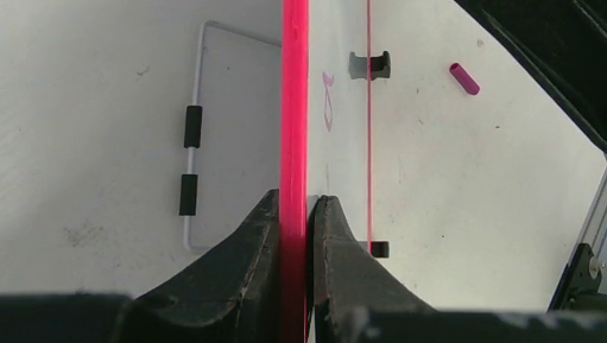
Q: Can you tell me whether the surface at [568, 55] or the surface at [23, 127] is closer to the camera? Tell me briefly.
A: That's the surface at [568, 55].
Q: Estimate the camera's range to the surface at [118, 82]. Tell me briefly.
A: It's about 30.6 centimeters away.
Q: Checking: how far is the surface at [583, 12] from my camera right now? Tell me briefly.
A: 15.1 centimeters from the camera.
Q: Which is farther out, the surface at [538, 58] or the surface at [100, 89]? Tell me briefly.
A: The surface at [100, 89] is deeper.
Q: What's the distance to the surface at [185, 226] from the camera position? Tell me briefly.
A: Approximately 32.9 centimeters.
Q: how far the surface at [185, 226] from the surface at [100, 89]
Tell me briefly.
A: Looks like 9.8 centimeters.
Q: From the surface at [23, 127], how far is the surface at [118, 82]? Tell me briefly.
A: Just about 5.8 centimeters.
